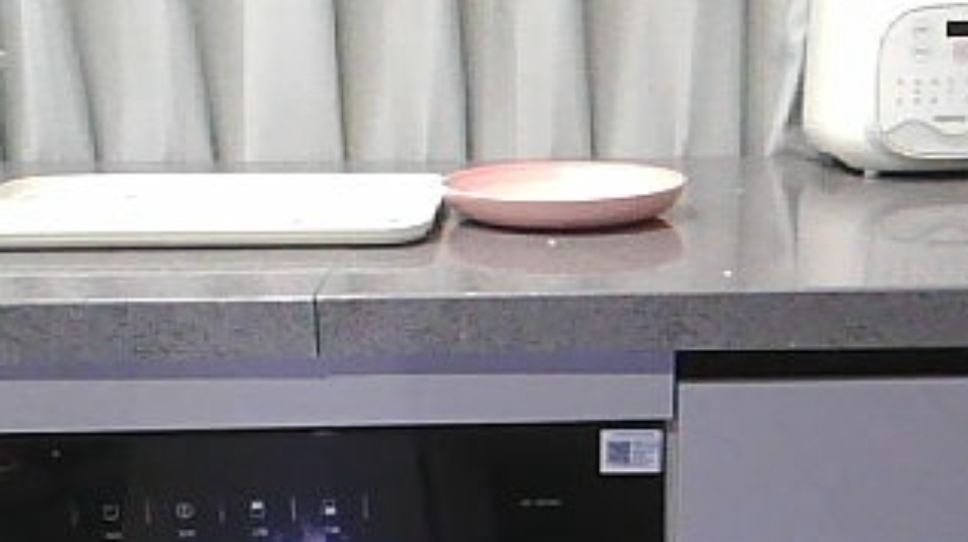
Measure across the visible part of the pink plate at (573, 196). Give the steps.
True size ≈ 17.7 cm
Edge pixels: (445, 196), (677, 196)
Size in pixels = 677 - 445 = 232 px
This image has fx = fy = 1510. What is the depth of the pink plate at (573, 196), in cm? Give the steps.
Distance = focal length · true size / size in pixels = 1510 · 17.7 / 232 = 115.2 cm
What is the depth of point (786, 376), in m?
0.98
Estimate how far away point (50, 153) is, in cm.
154.2
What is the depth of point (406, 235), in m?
1.09
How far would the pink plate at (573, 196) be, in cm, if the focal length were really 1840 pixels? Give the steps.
Distance = focal length · true size / size in pixels = 1840 · 17.7 / 232 = 140.4 cm
